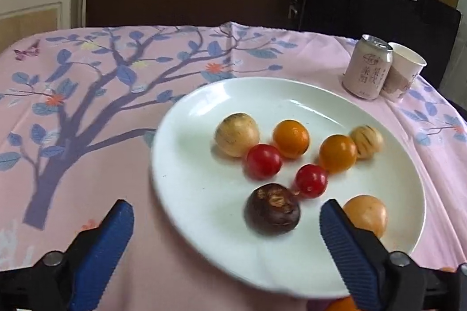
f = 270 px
Operator: Which way would you flick the dark purple-brown fruit at pixel 273,207, right or left from the camera's view, to shrink its gap to the paper cup? Return JSON.
Robot: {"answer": "right"}
Operator: Taking x to grow rightward, would the offset dx = x_object - x_centre for the paper cup be negative or positive? Return JSON.
Robot: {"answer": "positive"}
Operator: Sorting the dark purple-brown fruit at pixel 273,207 and the paper cup by pixel row counted from the top, largest first, which ends up first in the list: the dark purple-brown fruit at pixel 273,207 or the paper cup? Return JSON.
Robot: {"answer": "the dark purple-brown fruit"}
Operator: Suppose a depth-based mist overlay is applied to the picture. Which of the paper cup or the dark purple-brown fruit at pixel 273,207 would be hidden less by the mist? Return JSON.
Robot: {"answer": "the dark purple-brown fruit"}
